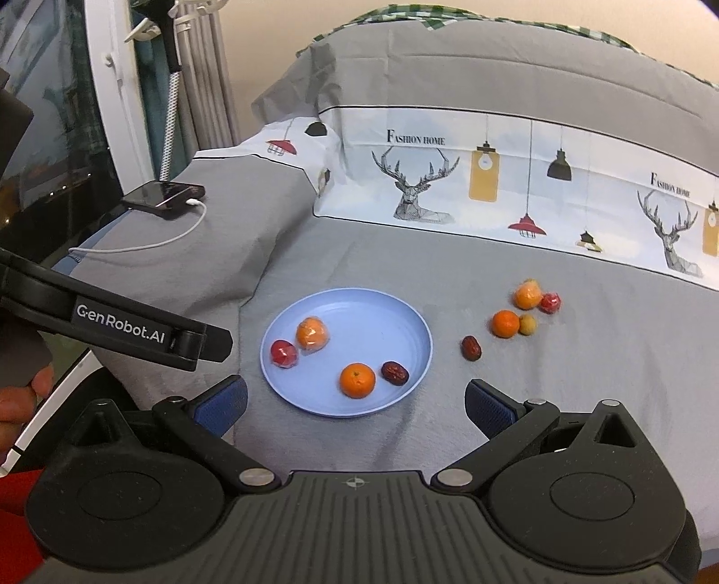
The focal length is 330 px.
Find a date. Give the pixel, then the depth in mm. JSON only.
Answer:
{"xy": [471, 347], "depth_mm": 382}

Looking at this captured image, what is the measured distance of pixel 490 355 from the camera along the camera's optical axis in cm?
38.8

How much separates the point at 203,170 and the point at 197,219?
0.182m

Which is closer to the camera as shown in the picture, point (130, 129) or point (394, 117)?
point (394, 117)

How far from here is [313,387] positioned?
1.204ft

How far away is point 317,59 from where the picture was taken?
678 mm

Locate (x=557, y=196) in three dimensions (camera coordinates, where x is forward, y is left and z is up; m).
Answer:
(0.599, -0.421, 0.223)

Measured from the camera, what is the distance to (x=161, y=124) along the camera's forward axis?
783 mm

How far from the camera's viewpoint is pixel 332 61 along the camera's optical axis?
64.9 centimetres

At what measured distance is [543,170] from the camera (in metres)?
0.597

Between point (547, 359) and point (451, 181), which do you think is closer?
point (547, 359)

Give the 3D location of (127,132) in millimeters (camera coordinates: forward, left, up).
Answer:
(843, 789, 579)

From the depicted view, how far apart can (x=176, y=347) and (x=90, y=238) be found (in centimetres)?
42.2

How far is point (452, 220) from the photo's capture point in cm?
65.1

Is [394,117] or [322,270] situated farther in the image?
[394,117]

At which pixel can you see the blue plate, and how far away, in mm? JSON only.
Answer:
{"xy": [405, 315], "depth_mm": 430}

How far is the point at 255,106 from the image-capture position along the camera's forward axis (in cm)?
81.8

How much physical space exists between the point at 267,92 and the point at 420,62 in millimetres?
434

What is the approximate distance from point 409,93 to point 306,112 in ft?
0.951

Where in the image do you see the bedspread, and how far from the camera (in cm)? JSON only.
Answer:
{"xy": [584, 404], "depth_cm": 30.9}
